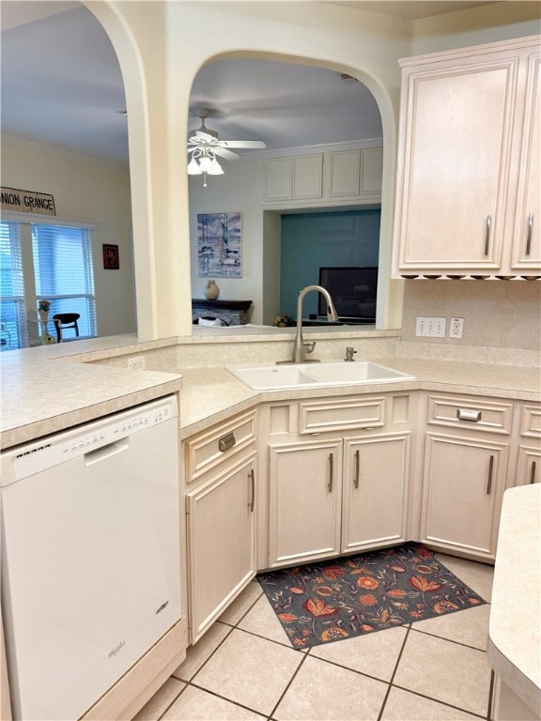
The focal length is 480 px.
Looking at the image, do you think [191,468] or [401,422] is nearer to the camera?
[191,468]

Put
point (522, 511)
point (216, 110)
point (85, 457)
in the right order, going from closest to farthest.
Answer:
point (522, 511), point (85, 457), point (216, 110)

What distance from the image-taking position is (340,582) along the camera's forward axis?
7.04 ft

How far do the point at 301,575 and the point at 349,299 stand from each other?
4.46 metres

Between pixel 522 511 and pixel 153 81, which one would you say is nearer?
pixel 522 511

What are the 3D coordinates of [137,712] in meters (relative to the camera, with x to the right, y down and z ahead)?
(-0.40, 1.05, 1.41)

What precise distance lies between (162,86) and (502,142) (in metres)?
1.55

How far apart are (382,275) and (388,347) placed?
0.42 meters

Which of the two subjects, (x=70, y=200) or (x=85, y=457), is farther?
(x=70, y=200)

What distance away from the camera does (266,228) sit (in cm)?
627

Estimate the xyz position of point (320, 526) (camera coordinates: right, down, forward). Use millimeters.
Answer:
(230, 759, 2176)

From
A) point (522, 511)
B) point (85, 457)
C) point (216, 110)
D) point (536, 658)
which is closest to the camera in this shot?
point (536, 658)

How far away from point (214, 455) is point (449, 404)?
1.13 metres

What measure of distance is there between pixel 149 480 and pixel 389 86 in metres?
2.36

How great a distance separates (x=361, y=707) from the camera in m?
1.52

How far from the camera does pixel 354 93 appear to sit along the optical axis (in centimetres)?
396

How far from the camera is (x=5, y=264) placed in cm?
522

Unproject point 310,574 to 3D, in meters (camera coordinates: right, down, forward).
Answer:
(0.19, 0.99, 2.21)

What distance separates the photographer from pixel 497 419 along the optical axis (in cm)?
209

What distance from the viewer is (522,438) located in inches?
81.0

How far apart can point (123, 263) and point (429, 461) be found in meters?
5.57

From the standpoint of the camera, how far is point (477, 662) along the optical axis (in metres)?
1.70

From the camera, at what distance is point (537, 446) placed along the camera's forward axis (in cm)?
204
